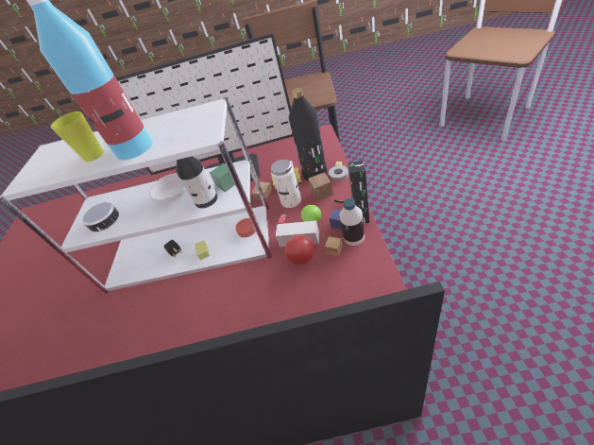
Compute the norm of the vector from point (307,162) to the cylinder located at (245,228).

About 30.2 centimetres.

Work out whether the bottle located at (89,79) or the cylinder located at (245,228) is the more distant one.

The cylinder.

Of the cube located at (333,246) and point (417,220), which has the smaller depth?

The cube located at (333,246).

Who is nearer to the camera, point (334,244) or point (307,162)?

Point (334,244).

